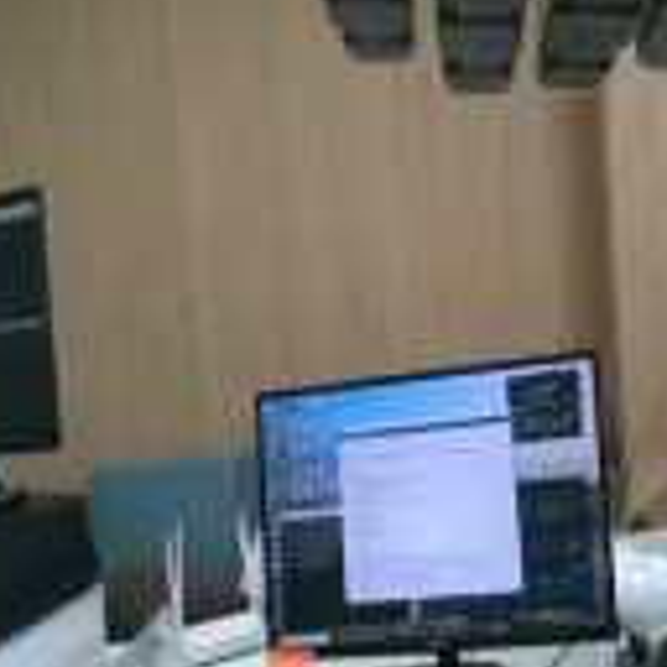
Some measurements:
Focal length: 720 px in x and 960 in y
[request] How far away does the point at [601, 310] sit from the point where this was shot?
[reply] 2.64 m.
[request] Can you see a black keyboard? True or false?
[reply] False.
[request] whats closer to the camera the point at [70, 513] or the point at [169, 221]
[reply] The point at [70, 513].
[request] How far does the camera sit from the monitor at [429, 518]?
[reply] 1.08 m.
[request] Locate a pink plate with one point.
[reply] Not in this picture.
